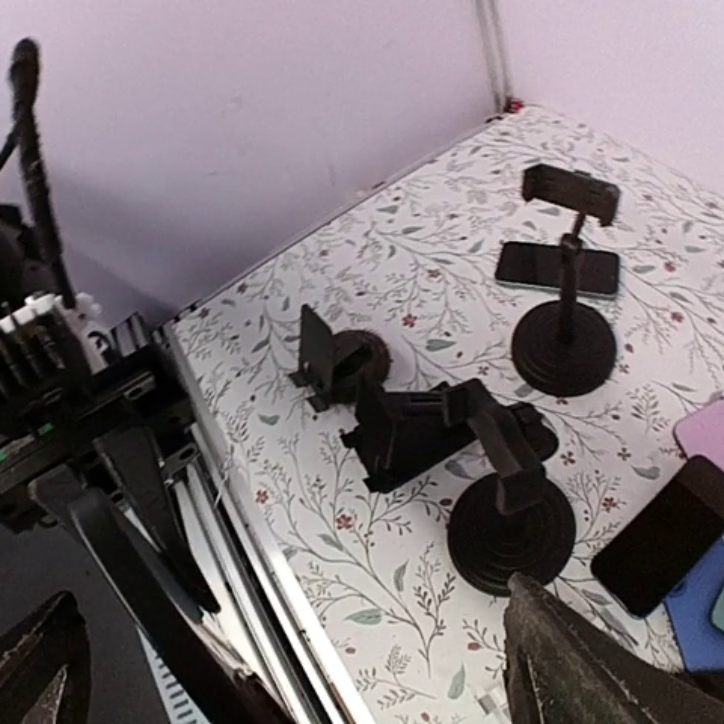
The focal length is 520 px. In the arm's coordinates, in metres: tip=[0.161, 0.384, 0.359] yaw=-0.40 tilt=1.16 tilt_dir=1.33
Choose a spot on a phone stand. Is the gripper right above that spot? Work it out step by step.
Phone stand: pixel (335, 361)
Spot straight below the gripper: (450, 678)
Error right in the picture: about -0.057 m
Error up in the picture: about 0.293 m
Picture right, in the arm's axes = (cos(yaw), sin(yaw)) = (cos(-0.40), sin(-0.40)) = (0.921, -0.389)
Picture up, in the arm's axes = (-sin(yaw), cos(yaw)) = (0.389, 0.921)
Move = error right * picture right + error up * picture up = -0.057 * (0.921, -0.389) + 0.293 * (0.389, 0.921) = (0.061, 0.292) m
New position = tip + move = (0.161, 0.384) + (0.061, 0.292) = (0.222, 0.676) m
Distance to move = sqrt(0.061^2 + 0.292^2) = 0.298 m
Lined up (within 0.02 m)? 0.298 >= 0.02, so no
